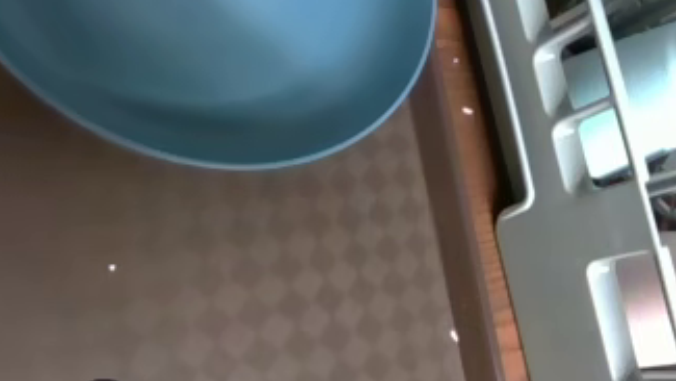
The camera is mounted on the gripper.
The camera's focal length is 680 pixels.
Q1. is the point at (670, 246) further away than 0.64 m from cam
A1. no

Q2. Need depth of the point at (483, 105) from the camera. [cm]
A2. I'd estimate 38.3 cm.

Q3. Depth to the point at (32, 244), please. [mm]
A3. It's about 273 mm away.

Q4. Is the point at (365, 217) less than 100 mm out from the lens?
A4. no

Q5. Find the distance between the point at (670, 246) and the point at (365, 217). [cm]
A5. Straight line: 15.1 cm.

